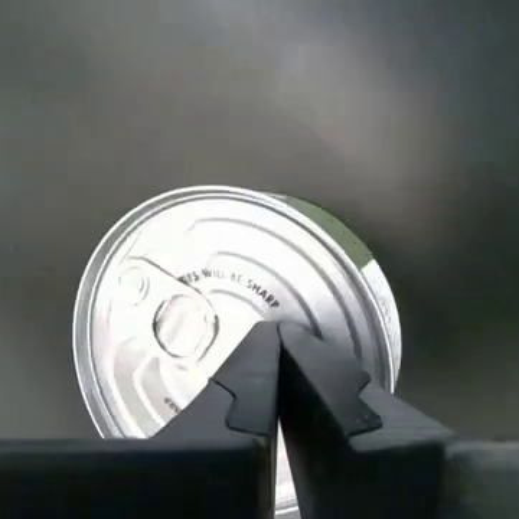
Looking at the image, how far left or right of the fingertips is the can at [224, 258], in m? Just the number. Count right as positive. -> -0.014
In the approach direction, what's the distance between the fingertips and the can at [224, 258], in m? Just the number. -> 0.011
